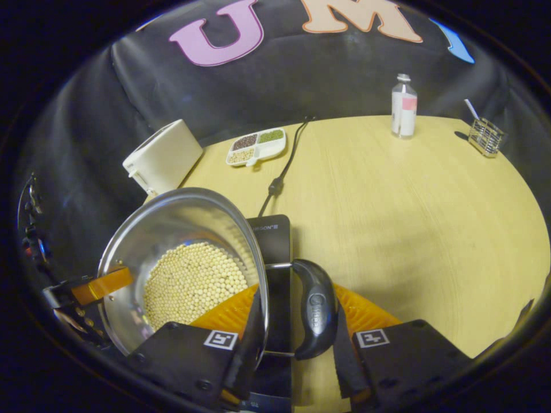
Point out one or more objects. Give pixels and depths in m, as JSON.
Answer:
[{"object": "tabletop", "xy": [413, 218], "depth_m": 0.229}]

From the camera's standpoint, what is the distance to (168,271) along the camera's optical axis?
0.717 ft

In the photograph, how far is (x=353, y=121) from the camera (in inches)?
18.22

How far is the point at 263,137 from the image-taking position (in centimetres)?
47.5

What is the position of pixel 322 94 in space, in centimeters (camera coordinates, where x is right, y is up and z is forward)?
(13.0, 38.0, 44.4)

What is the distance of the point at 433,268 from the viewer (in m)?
0.165

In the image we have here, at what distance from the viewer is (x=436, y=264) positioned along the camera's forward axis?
6.59 inches

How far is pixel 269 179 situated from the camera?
0.375 meters

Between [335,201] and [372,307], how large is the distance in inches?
9.00

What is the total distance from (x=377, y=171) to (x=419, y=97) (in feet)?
1.412

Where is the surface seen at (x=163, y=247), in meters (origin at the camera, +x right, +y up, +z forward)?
(-0.171, -0.068, 0.238)

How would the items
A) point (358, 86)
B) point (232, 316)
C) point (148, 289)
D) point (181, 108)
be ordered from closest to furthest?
point (232, 316) < point (148, 289) < point (358, 86) < point (181, 108)

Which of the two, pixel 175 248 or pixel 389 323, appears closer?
pixel 389 323

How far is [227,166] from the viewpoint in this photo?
45.6 cm

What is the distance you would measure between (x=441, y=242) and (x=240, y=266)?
27.9 cm

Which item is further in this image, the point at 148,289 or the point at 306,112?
the point at 306,112

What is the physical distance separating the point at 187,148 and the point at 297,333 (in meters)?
0.533

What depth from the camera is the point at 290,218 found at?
0.298 meters
